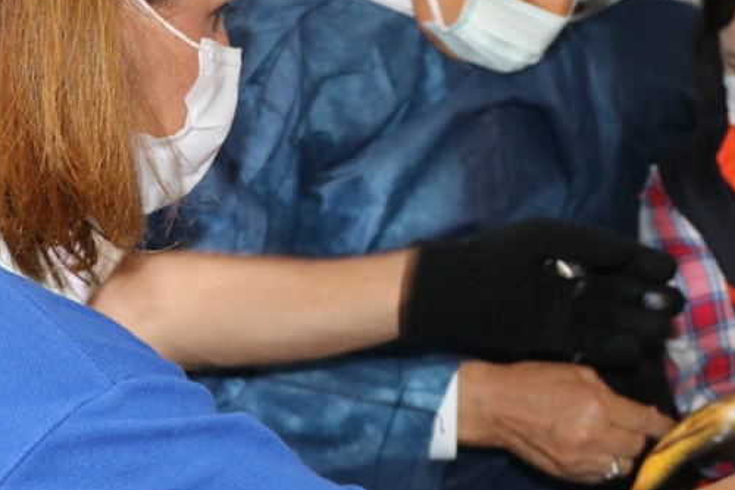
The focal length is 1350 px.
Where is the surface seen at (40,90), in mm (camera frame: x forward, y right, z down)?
(916, -212, -102)

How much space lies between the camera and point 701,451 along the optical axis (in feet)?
5.92

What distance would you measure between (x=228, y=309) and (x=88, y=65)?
2.84 feet

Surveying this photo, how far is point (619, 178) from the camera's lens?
2.24 metres

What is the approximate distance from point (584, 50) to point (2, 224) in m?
1.42

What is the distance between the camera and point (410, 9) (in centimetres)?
199

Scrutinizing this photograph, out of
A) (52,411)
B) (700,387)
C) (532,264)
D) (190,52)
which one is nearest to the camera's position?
(52,411)

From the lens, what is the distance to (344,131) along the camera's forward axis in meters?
1.92

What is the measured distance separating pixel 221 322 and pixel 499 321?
1.17 feet

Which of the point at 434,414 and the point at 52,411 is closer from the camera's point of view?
the point at 52,411

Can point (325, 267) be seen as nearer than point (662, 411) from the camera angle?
Yes

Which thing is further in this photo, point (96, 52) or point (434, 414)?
point (434, 414)

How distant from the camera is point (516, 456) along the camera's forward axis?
2.04m

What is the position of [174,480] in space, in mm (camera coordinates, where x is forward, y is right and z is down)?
(842, -114, 141)

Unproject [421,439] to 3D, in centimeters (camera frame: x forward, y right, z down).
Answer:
(191, 8, 27)

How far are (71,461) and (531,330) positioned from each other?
3.30 feet

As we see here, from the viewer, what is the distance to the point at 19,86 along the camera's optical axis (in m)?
0.91

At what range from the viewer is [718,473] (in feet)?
6.30

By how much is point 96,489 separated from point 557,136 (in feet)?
4.59

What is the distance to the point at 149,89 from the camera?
3.53 feet

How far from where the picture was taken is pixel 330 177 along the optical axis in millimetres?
1930

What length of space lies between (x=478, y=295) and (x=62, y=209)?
0.83 meters

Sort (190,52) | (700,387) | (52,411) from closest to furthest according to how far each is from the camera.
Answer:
1. (52,411)
2. (190,52)
3. (700,387)
